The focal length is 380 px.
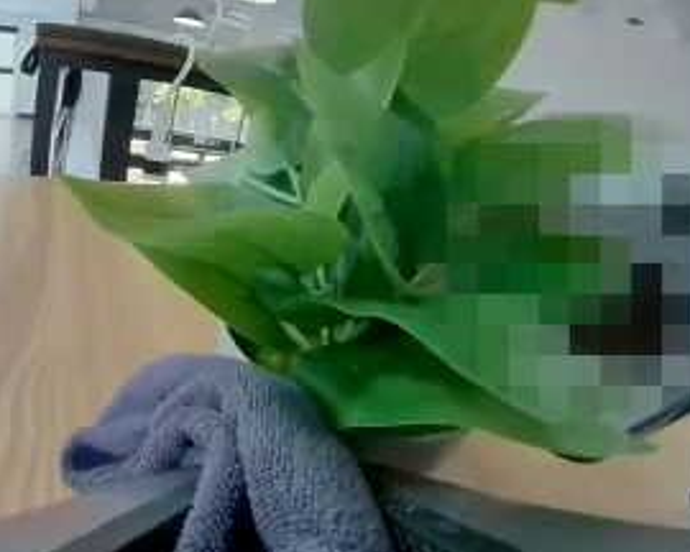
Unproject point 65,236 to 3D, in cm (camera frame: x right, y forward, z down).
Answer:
(-29.4, 34.1, -4.4)

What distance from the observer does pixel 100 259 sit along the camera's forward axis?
0.322 metres

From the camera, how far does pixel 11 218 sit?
335mm

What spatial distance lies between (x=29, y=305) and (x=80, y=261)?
91 mm

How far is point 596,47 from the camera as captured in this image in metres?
4.152

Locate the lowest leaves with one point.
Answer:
[417, 182]

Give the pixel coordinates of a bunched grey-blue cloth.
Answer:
(256, 512)

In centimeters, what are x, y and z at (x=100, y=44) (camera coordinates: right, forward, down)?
(-42.5, 54.9, -43.0)

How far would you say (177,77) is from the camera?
0.662 meters

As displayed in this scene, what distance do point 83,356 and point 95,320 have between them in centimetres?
4.4

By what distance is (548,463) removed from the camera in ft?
0.909

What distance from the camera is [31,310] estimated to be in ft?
0.718

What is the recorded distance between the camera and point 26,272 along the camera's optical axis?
0.844 feet

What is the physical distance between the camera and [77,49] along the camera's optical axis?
20.86 inches
